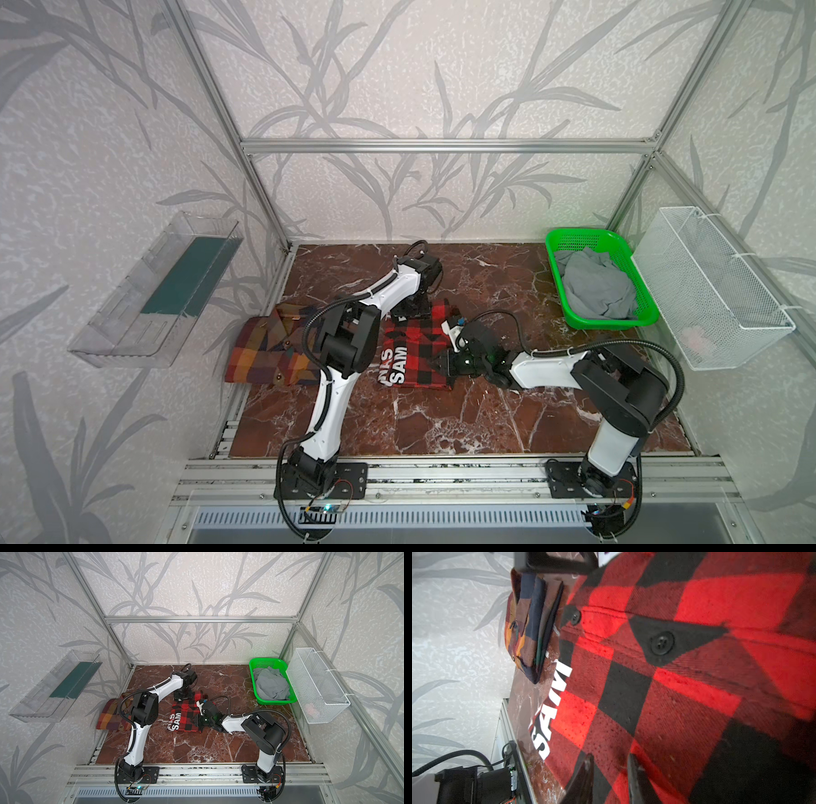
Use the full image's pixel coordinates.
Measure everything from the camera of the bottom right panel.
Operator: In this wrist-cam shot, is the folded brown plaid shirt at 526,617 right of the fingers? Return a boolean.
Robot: False
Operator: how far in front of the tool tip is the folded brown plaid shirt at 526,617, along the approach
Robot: Roughly 29.3 centimeters
